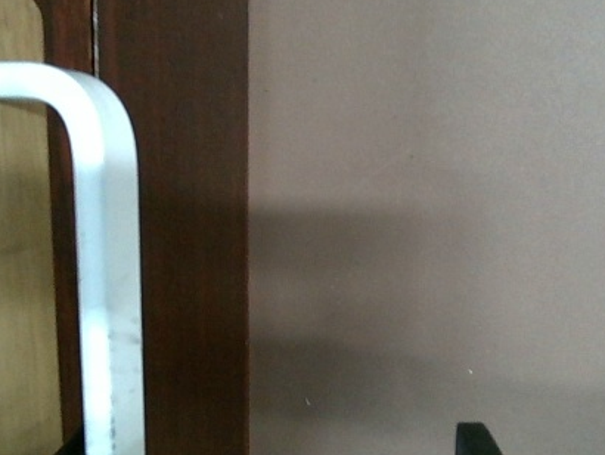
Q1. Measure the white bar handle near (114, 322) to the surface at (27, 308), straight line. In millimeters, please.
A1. Somewhere around 34mm.

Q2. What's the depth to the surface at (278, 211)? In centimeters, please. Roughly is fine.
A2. 27cm, roughly.

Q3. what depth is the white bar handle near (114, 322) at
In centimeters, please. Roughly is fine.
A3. I'd say 12cm.

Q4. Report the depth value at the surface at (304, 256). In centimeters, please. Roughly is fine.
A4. I'd estimate 27cm.

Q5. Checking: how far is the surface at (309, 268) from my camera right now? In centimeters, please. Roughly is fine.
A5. The surface at (309, 268) sits about 27cm away.

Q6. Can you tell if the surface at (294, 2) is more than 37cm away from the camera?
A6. no

